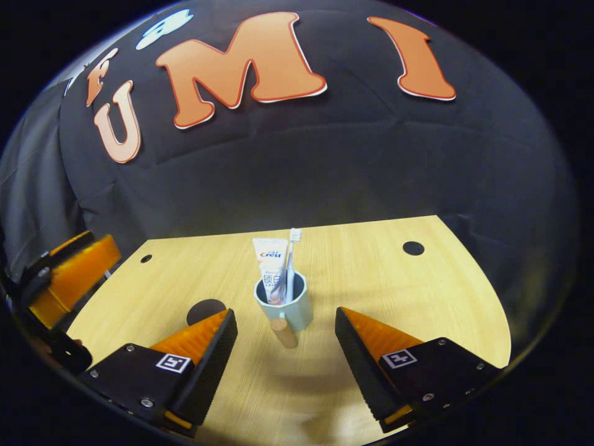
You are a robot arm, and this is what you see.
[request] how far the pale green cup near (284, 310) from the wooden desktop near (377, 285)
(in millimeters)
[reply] 187
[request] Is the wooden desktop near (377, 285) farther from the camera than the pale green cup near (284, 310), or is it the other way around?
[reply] wooden desktop
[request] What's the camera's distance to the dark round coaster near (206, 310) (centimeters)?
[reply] 33.0
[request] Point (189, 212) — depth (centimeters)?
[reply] 56.2
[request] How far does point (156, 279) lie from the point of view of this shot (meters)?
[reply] 0.434
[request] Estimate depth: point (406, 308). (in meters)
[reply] 0.262
